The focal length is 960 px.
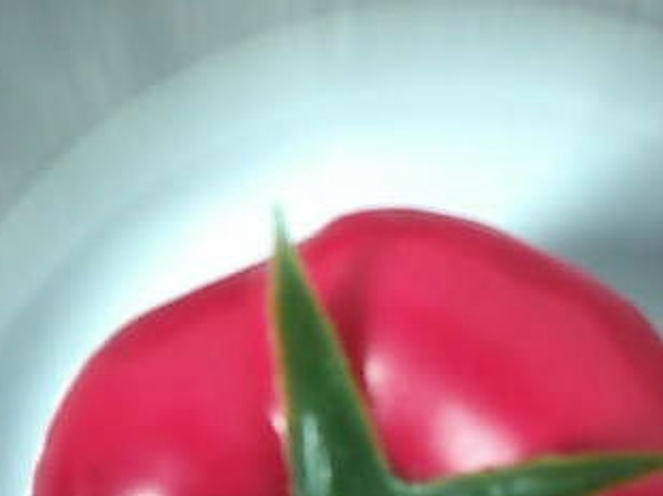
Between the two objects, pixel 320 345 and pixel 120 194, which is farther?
pixel 120 194

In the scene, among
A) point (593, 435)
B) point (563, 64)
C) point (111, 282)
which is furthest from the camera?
point (111, 282)

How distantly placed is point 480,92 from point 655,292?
0.148 ft

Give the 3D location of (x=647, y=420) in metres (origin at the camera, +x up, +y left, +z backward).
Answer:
(-0.013, -0.024, -0.072)

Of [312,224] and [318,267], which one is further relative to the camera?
[312,224]

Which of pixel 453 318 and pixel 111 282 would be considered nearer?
pixel 453 318

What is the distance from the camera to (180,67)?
0.188 meters

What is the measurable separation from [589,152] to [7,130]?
4.41 inches

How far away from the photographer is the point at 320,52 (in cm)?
16.3

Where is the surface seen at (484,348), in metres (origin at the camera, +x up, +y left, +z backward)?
(-0.008, -0.012, -0.073)

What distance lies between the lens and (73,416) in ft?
0.268

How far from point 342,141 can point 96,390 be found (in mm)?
97

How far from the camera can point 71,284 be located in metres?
0.176

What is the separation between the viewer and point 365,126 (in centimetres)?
16.9

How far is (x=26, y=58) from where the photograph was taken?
195 mm

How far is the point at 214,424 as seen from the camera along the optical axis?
2.95 inches

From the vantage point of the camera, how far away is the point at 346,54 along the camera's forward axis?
6.42 inches

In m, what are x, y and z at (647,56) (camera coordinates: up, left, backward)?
(0.031, -0.050, -0.151)

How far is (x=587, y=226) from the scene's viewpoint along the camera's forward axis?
16.3cm

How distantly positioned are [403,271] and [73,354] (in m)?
0.115

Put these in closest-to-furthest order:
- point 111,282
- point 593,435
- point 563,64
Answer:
point 593,435 → point 563,64 → point 111,282

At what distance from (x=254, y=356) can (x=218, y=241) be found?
100 millimetres
